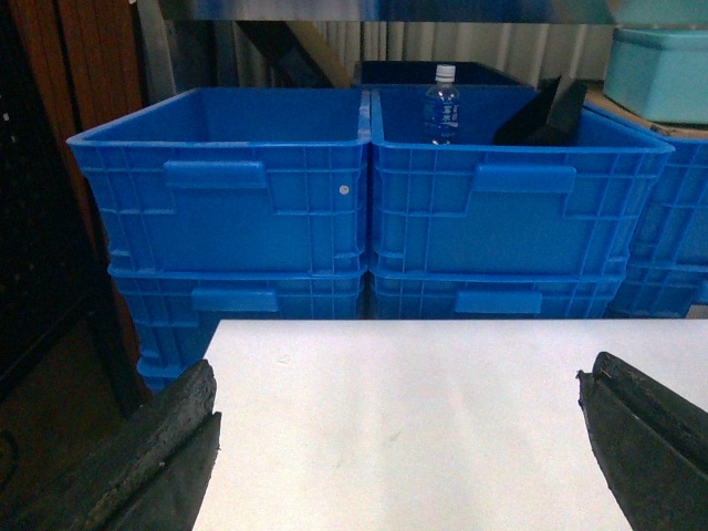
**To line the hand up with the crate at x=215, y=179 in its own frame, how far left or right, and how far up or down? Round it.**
Left by 16 cm / down by 8 cm.

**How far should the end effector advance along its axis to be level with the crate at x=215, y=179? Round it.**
~37 cm.

